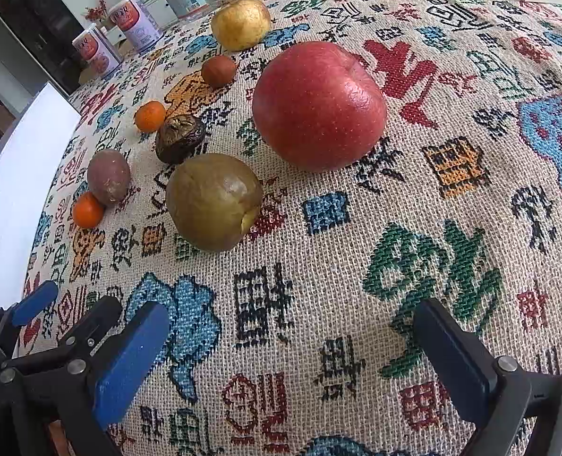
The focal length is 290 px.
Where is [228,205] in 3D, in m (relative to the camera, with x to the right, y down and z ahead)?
(-0.023, -0.010, 0.127)

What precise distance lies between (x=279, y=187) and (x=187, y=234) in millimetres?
59

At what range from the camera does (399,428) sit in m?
0.089

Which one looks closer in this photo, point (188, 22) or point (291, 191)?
point (291, 191)

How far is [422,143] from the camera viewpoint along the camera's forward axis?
0.144 metres

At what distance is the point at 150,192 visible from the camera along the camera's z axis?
0.678ft

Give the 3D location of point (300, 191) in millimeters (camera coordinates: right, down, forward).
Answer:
(11, -20, 157)

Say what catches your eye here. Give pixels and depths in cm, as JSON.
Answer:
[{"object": "brownish-green pear", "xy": [214, 201], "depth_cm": 12.5}, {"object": "patterned cloth", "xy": [426, 272], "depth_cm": 11.4}, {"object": "red apple", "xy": [318, 105], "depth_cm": 11.2}]

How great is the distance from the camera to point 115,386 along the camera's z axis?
2.55 inches

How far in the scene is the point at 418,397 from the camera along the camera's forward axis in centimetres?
9.2

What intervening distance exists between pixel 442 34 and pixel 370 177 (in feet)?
0.567

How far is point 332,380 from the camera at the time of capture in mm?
109

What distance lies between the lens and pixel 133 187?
223mm

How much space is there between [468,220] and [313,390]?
0.104 meters

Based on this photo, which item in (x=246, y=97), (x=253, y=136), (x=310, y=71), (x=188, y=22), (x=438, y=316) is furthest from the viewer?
(x=188, y=22)

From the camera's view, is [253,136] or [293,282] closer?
[293,282]

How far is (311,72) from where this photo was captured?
0.110 metres

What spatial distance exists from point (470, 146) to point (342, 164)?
76mm
